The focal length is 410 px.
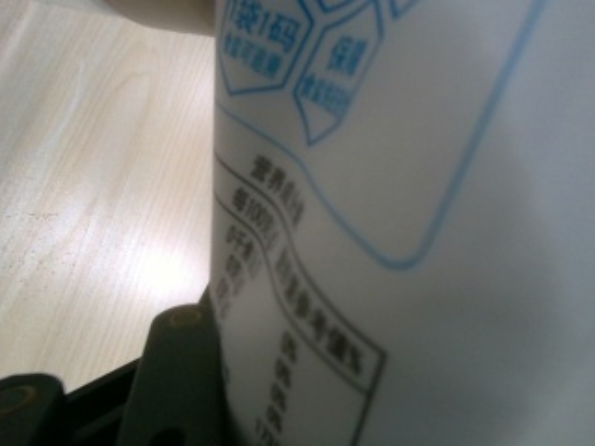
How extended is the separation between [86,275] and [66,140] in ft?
0.20

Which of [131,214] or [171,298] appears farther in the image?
[171,298]

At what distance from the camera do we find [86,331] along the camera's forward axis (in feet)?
0.64

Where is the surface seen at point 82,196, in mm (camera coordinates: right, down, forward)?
(-90, -11, 173)

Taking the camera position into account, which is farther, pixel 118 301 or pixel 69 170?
pixel 118 301

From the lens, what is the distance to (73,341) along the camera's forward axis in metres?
0.18

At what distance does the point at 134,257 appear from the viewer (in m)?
0.22

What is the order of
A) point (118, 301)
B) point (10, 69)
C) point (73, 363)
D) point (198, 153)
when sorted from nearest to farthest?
point (10, 69)
point (73, 363)
point (118, 301)
point (198, 153)

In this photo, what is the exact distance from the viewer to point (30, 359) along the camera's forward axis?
0.16m

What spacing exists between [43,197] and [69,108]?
0.116ft

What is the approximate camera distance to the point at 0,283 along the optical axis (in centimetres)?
14.1

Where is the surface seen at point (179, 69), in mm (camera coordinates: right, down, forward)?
(-66, -87, 230)

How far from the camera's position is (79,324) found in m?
0.19

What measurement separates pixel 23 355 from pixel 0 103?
93mm

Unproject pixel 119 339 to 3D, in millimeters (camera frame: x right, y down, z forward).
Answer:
(-97, 64, 225)

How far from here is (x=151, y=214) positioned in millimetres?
233

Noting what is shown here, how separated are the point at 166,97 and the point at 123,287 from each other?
0.344ft

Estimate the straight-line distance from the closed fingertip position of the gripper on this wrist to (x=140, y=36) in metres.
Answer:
0.15

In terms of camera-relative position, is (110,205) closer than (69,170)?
No

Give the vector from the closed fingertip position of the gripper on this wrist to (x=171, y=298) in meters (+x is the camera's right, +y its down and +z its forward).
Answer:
(-0.099, 0.045, 0.168)

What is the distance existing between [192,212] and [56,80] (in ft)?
0.48

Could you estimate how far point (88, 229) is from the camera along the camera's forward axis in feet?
0.59

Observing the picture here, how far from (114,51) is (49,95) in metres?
0.04

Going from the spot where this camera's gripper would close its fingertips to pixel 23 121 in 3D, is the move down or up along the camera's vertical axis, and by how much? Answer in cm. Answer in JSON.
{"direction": "up", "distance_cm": 4.0}

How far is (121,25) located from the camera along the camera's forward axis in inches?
6.95

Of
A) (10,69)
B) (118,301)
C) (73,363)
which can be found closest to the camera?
(10,69)
